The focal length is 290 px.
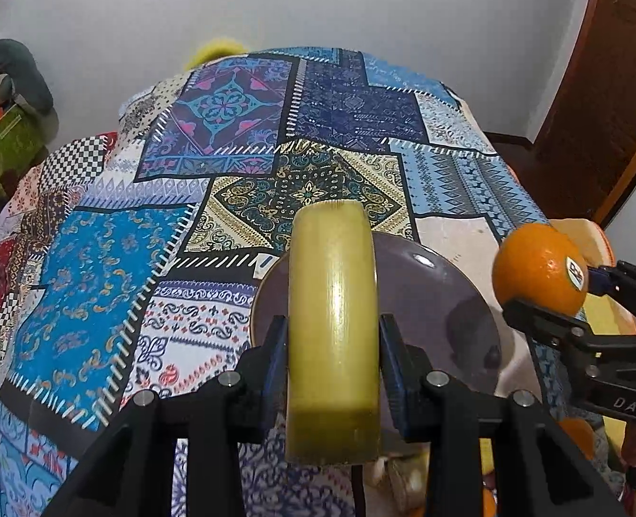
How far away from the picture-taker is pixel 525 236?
0.14 m

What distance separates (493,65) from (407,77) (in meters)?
1.33

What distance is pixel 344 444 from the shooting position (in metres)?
0.09

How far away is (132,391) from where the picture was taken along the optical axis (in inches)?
6.44

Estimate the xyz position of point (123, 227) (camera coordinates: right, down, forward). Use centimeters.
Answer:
(-22.8, -3.3, 28.6)

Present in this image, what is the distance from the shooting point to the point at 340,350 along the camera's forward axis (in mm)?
101

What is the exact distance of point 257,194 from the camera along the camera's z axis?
0.31 metres

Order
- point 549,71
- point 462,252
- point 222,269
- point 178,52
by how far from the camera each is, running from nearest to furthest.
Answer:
1. point 222,269
2. point 462,252
3. point 178,52
4. point 549,71

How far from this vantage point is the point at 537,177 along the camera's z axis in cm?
154.4

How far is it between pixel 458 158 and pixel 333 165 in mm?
196

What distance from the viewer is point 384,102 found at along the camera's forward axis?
413 millimetres

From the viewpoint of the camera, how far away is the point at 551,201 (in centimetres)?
142.6

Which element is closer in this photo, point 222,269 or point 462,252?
point 222,269

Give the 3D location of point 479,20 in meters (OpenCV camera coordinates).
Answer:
(0.812, -1.228, 0.956)

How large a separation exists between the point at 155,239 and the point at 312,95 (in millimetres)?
296

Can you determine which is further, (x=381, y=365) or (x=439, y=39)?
(x=439, y=39)

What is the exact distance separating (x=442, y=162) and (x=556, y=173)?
6.174 feet

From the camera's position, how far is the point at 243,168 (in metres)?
0.34

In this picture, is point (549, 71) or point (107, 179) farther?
point (549, 71)

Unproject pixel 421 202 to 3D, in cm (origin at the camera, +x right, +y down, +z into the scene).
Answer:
(12.0, -6.5, 32.2)

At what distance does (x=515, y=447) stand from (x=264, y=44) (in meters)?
1.34

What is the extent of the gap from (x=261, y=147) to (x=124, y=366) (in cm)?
29.4

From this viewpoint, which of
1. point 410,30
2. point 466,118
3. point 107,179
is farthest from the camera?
point 410,30
